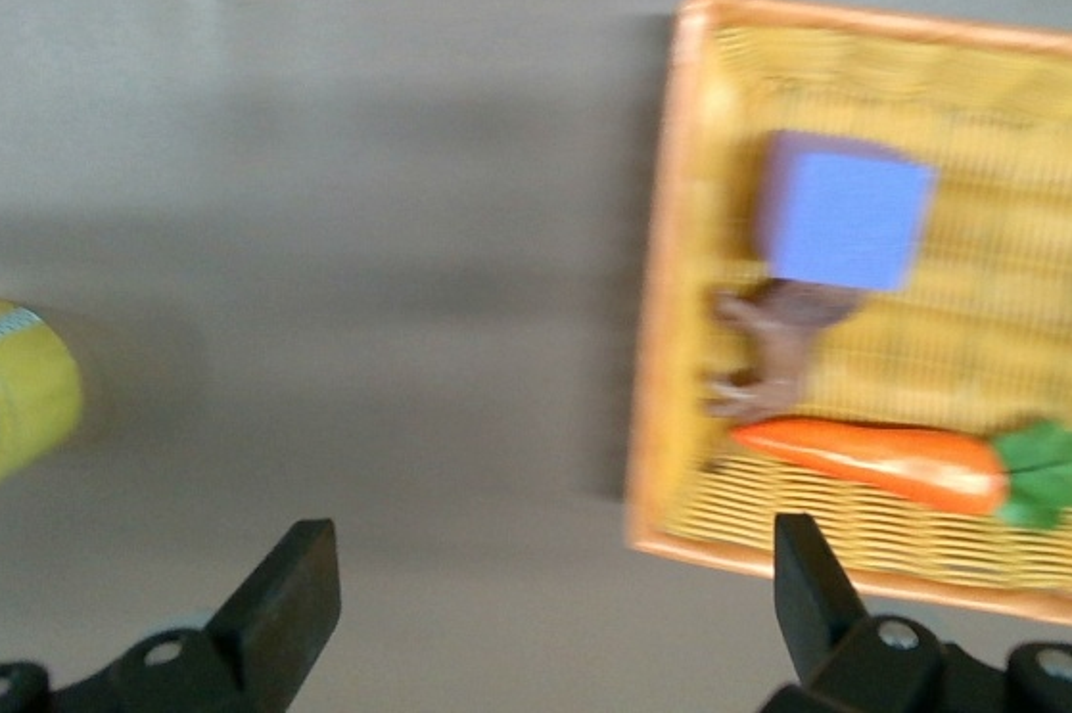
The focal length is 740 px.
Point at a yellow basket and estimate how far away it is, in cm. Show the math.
Location: (1071, 146)
Opposite edges: (915, 597), (982, 26)
Size in the image = sqrt((982 - 915)^2 + (597 - 26)^2) = 575 px
True size ≈ 28.4 cm
Depth = focal length * true size / size in the image = 740 * 28.4 / 575 = 36.5 cm
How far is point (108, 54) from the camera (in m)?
0.418
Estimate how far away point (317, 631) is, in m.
0.138
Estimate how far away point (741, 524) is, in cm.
40.1
